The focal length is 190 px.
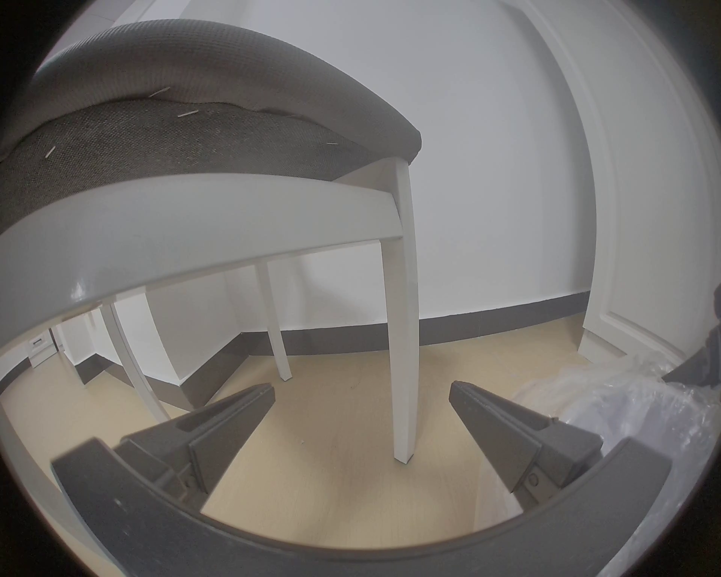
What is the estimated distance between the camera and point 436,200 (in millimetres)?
466

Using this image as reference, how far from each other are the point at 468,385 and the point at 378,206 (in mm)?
127

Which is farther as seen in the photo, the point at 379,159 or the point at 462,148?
the point at 462,148

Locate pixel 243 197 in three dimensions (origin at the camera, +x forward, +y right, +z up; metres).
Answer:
(0.067, -0.047, 0.037)

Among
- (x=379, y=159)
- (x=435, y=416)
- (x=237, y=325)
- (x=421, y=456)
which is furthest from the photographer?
(x=237, y=325)

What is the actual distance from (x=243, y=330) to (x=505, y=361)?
2.633ft

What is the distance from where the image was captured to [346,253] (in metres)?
0.512

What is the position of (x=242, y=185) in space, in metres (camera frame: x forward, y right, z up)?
(0.065, -0.047, 0.041)

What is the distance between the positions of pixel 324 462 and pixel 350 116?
1.420 ft

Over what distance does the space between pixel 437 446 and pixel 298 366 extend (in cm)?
42.2

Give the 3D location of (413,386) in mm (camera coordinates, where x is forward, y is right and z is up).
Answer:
(207, 62, -114)

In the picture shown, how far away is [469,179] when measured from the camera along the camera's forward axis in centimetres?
44.5

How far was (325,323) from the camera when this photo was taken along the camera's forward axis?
56.5 cm

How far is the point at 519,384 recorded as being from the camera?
34.7cm

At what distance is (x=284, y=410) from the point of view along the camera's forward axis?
37.7cm

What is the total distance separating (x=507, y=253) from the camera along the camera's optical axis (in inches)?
19.50

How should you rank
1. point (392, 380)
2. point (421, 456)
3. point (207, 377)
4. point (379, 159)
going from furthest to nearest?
point (207, 377) → point (421, 456) → point (392, 380) → point (379, 159)

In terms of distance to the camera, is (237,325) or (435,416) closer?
(435,416)

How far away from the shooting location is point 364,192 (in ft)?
0.413

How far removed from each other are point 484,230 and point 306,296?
54.6cm

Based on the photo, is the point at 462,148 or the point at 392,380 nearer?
the point at 392,380

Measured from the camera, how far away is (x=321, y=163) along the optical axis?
0.477 ft

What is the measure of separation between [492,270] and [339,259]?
0.453m
